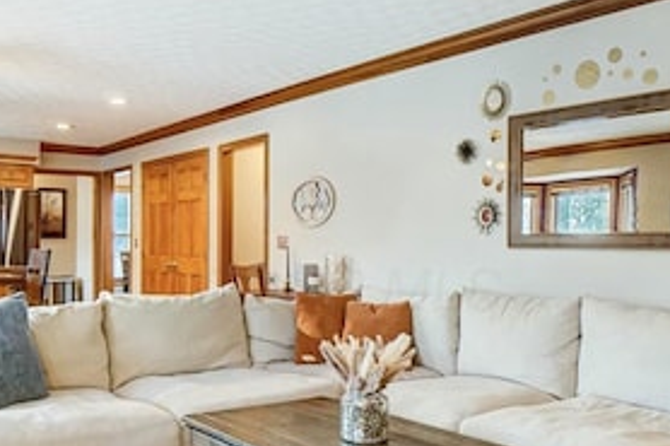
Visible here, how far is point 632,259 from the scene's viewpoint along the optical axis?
369 centimetres

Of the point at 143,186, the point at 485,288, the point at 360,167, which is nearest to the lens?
the point at 485,288

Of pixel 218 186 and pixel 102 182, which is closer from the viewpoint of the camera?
pixel 218 186

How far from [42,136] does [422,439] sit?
692 cm

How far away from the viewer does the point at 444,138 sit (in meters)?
4.69

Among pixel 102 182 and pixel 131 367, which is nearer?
pixel 131 367

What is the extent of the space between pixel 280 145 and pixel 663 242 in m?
3.30

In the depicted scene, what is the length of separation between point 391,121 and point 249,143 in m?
1.76

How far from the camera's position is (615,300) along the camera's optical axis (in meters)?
3.74

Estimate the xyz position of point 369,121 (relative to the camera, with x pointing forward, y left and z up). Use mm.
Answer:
(5243, -247, 686)

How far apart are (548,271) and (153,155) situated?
16.4 ft

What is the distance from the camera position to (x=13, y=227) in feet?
25.4

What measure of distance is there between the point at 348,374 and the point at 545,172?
2.11 meters

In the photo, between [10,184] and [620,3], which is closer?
[620,3]

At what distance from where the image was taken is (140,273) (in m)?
8.17

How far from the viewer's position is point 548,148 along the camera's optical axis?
4079mm

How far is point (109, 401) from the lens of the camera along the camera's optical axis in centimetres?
325

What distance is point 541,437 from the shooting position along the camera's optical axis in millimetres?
2729

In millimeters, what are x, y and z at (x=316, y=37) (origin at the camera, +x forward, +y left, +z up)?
(4576, 104, 1095)

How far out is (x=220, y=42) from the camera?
464cm

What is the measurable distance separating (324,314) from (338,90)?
1900 millimetres

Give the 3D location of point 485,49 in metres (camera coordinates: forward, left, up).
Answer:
(4.46, -0.89, 1.00)

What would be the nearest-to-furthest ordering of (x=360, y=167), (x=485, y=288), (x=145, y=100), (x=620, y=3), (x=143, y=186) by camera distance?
(x=620, y=3) < (x=485, y=288) < (x=360, y=167) < (x=145, y=100) < (x=143, y=186)
